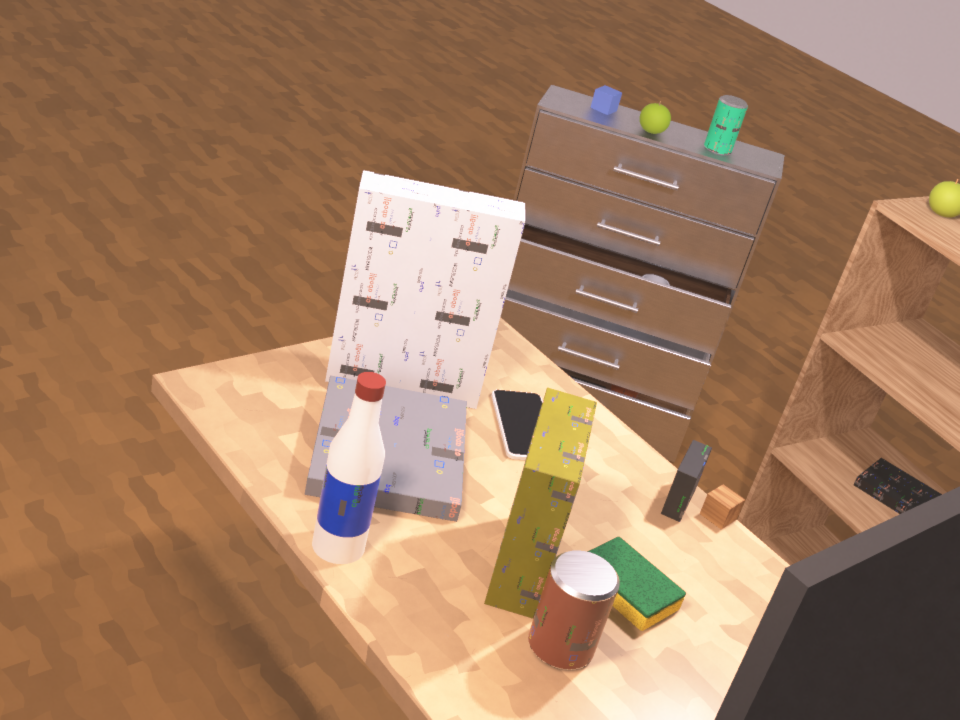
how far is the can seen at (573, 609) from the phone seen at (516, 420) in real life 1.4 ft
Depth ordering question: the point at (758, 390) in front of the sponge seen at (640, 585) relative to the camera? no
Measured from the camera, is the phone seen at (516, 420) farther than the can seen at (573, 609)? yes
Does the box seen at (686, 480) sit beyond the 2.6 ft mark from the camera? yes
